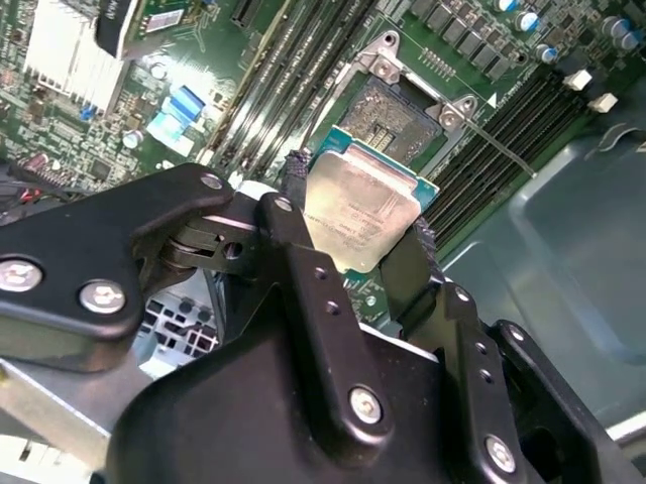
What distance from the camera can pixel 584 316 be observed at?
0.171 meters

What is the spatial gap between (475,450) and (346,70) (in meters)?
0.192

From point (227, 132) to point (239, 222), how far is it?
0.143m

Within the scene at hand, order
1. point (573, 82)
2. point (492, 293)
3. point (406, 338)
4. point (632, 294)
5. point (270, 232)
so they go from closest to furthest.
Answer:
point (270, 232)
point (406, 338)
point (632, 294)
point (573, 82)
point (492, 293)

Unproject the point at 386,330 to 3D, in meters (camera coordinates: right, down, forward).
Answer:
(0.048, 0.067, 0.298)

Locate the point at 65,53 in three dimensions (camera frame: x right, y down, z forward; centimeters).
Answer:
(-13.2, -9.6, 20.5)

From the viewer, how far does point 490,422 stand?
0.238ft

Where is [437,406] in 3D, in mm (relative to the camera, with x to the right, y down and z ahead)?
(23, 33, 80)

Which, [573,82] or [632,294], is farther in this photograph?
[573,82]

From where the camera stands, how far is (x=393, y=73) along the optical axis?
0.681 ft

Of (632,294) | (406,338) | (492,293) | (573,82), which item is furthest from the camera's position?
(492,293)

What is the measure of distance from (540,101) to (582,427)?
182 mm

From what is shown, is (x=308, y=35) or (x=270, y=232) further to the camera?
(x=308, y=35)

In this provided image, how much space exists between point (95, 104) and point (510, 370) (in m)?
0.239

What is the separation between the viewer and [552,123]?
0.219 meters

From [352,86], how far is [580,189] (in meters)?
0.134

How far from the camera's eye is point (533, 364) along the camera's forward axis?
10.2 centimetres

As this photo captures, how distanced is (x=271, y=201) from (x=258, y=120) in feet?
0.429

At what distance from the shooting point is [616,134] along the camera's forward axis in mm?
203

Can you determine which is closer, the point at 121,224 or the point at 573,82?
the point at 121,224

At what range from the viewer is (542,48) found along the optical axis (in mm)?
201

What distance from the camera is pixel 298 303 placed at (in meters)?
0.077

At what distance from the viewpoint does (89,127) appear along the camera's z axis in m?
0.236
